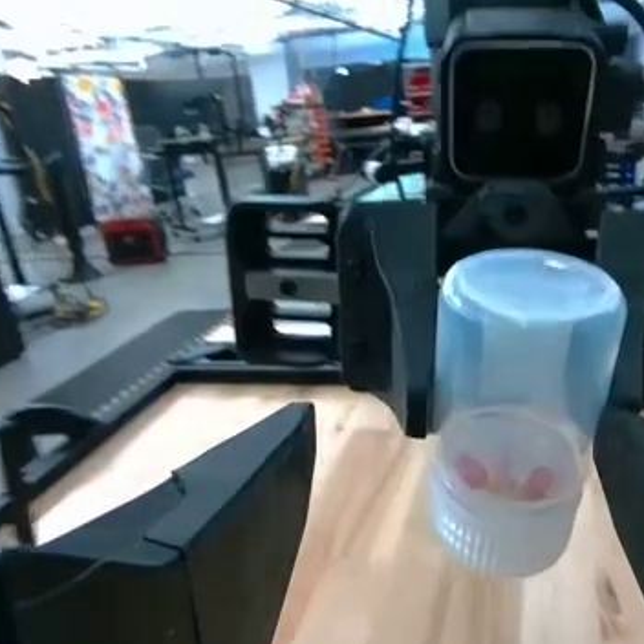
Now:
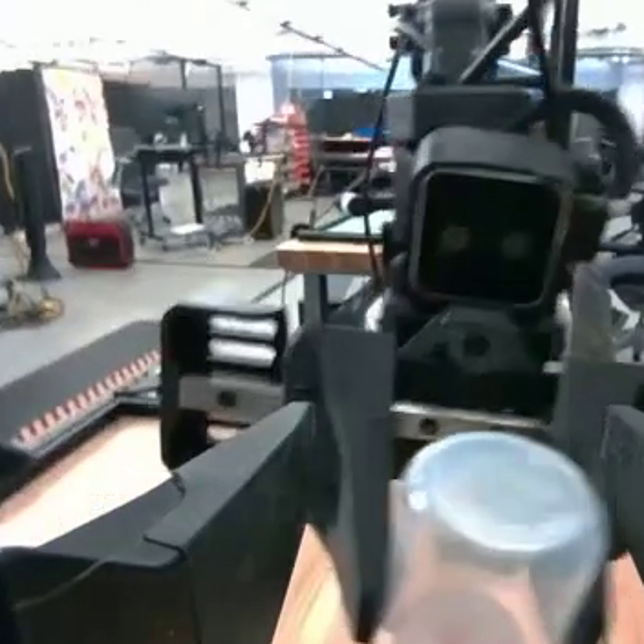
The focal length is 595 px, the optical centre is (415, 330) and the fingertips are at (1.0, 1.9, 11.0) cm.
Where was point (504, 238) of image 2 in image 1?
[537, 109]
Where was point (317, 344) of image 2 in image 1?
[363, 219]
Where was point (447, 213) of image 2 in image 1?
[478, 90]
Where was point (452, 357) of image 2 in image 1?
[493, 228]
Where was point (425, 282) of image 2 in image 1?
[462, 159]
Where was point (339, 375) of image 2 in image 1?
[385, 244]
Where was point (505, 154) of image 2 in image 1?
[532, 23]
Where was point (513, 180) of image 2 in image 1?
[540, 47]
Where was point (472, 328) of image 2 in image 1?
[511, 198]
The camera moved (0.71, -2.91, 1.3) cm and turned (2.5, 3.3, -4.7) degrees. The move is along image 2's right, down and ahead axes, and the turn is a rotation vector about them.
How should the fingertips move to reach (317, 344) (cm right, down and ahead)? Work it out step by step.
Same point in image 1: (363, 219)
Lens distortion: small
With the camera's turn undone = (363, 219) rotated by (-2.5, -3.3, 4.7) degrees = (337, 240)
Parallax in y = 240 − 344 = -104 px
Pixels from centre = 240 − 330 = -90 px
Depth = (focal length × move down − pixels from centre × move ahead) / parallax = (595 × (-2.91) − (-90) × 1.3) / (-104) = (-1731.45 − (-117)) / (-104) = -1614.45 / (-104) = 15.5 cm
Right of the camera = (x − centre x) × depth / focal length = (317 − 415) × 15.5 / 595 = -2.6 cm
Down from the camera = (y − centre y) × depth / focal length = (344 − 330) × 15.5 / 595 = 0.4 cm
From the fingertips = (right, down, depth) − fingertips = (-2.6, 0.4, 15.5) − (1.0, 1.9, 11.0) = (-3.6, -1.5, 4.5) cm
Between the fingers? no
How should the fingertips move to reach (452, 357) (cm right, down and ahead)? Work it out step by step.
Same point in image 1: (493, 228)
Lens distortion: small
With the camera's turn undone = (493, 228) rotated by (-2.5, -3.3, 4.7) degrees = (465, 260)
Parallax in y = 260 − 357 = -97 px
Pixels from centre = 260 − 330 = -70 px
Depth = (focal length × move down − pixels from centre × move ahead) / parallax = (595 × (-2.91) − (-70) × 1.3) / (-97) = (-1731.45 − (-91)) / (-97) = -1640.45 / (-97) = 16.9 cm
Right of the camera = (x − centre x) × depth / focal length = (452 − 415) × 16.9 / 595 = 1.1 cm
Down from the camera = (y − centre y) × depth / focal length = (357 − 330) × 16.9 / 595 = 0.8 cm
From the fingertips = (right, down, depth) − fingertips = (1.1, 0.8, 16.9) − (1.0, 1.9, 11.0) = (0.1, -1.1, 5.9) cm
Between the fingers? no
